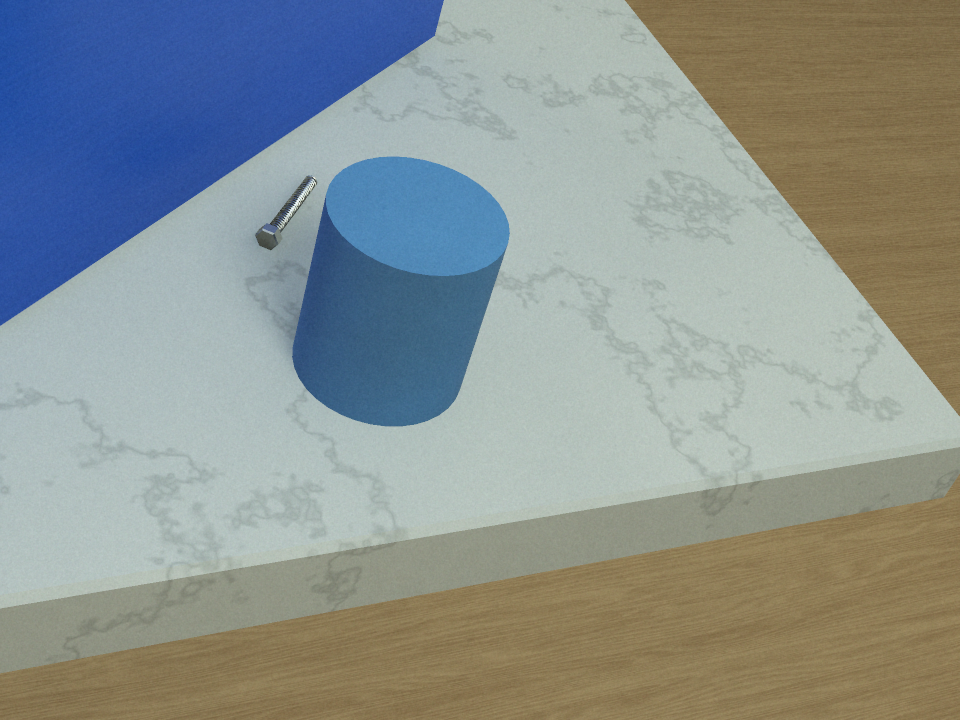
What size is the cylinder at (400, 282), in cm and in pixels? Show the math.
Physical span: about 6.7 cm
Edge pixels: (366, 422), (431, 162)
Span in the image = sqrt((431 - 366)^2 + (422 - 162)^2) = 268 px
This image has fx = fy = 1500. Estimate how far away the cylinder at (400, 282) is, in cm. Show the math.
Depth = focal length * physical span / span in the image = 1500 * 6.7 / 268 = 37.5 cm
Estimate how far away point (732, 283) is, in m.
0.46
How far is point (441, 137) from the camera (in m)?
0.48
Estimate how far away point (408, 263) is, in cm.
34.7
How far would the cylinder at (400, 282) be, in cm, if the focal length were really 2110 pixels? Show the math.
Depth = focal length * physical span / span in the image = 2110 * 6.7 / 268 = 52.8 cm
